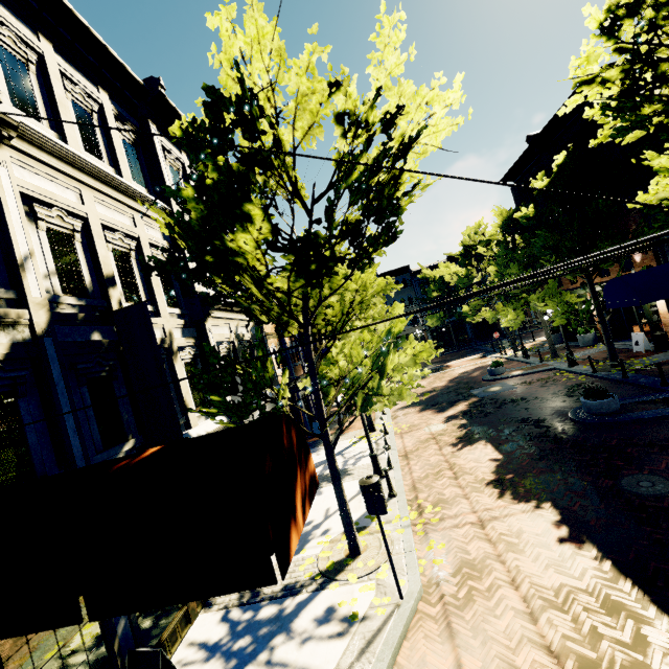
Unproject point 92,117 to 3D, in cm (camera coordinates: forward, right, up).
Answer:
(862, -623, 559)

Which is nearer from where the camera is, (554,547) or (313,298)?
(554,547)

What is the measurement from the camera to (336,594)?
22.1 ft

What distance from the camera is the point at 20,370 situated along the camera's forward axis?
510 cm

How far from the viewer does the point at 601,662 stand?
441cm

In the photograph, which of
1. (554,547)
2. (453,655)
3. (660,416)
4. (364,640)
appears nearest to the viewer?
(453,655)

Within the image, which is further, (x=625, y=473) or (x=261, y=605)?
(x=625, y=473)

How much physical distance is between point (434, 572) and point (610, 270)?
2050 centimetres

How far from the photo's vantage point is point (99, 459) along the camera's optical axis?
6.03m

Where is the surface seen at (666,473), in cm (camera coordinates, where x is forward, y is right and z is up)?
(775, 769, -321)

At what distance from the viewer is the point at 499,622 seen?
5340 millimetres

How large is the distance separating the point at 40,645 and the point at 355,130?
31.8 feet

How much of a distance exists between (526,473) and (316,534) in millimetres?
6116

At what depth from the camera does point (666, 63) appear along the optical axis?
8234 millimetres

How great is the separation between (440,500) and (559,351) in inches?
754

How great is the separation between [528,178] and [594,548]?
25899 millimetres

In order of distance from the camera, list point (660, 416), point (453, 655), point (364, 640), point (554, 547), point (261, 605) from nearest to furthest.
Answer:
point (453, 655) → point (364, 640) → point (554, 547) → point (261, 605) → point (660, 416)

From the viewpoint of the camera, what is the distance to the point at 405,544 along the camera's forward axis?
7.64 metres

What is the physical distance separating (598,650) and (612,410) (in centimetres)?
884

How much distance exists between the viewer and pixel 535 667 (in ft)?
15.0

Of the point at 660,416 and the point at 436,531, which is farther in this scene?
the point at 660,416

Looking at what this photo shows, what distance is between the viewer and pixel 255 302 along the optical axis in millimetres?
7254

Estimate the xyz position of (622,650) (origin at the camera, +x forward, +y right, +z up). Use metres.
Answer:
(4.47, 3.85, -4.23)
